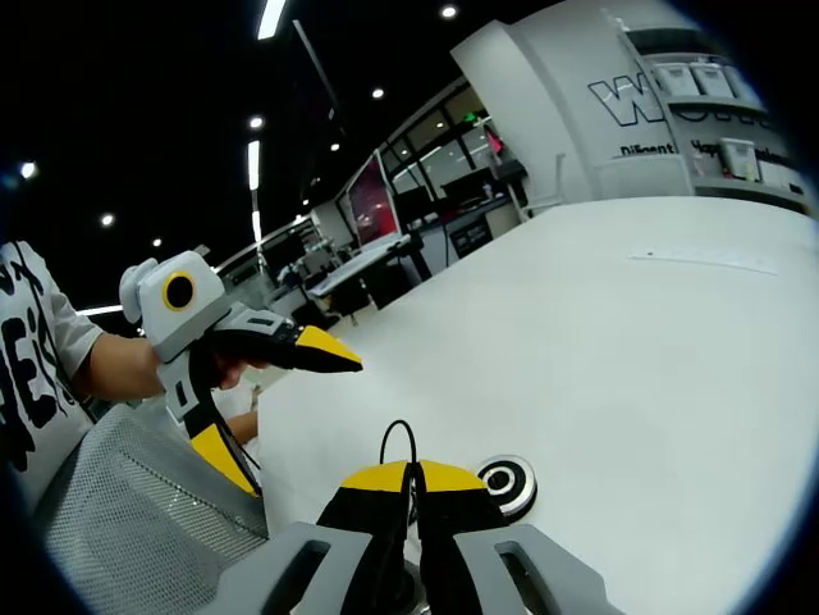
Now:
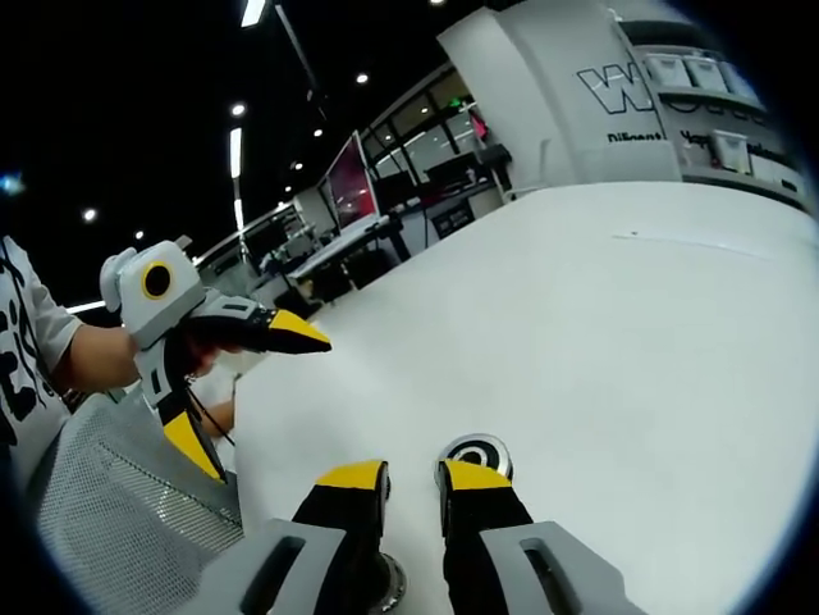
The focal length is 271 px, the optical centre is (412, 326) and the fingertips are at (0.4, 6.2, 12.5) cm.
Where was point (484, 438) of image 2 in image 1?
[512, 459]
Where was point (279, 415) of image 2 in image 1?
[305, 431]
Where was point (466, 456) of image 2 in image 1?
[495, 476]
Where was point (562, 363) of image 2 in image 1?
[582, 386]
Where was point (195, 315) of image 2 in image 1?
[219, 328]
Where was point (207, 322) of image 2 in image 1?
[232, 335]
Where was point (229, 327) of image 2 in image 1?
[255, 342]
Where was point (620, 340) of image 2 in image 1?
[634, 362]
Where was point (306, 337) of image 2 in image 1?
[335, 356]
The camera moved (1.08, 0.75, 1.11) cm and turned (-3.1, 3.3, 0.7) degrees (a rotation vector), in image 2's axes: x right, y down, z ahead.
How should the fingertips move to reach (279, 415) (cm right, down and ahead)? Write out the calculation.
Same point in image 1: (305, 431)
Lens distortion: too large to triangulate
Depth by eye ~ 28.0 cm
Right of the camera ~ -15.6 cm
Down from the camera ~ 10.5 cm
From the fingertips = (right, down, depth) - fingertips = (-15.6, 10.5, 28.0) - (0.4, 6.2, 12.5) = (-16.0, 4.3, 15.5) cm
Would closing now pinch that exact spot? no
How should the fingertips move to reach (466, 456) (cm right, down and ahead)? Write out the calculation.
Same point in image 1: (495, 476)
Lens distortion: too large to triangulate
Depth by eye ~ 13.2 cm
Right of the camera ~ 2.9 cm
Down from the camera ~ 7.0 cm
From the fingertips = (right, down, depth) - fingertips = (2.9, 7.0, 13.2) - (0.4, 6.2, 12.5) = (2.5, 0.8, 0.7) cm
Would closing now pinch that exact spot? maybe
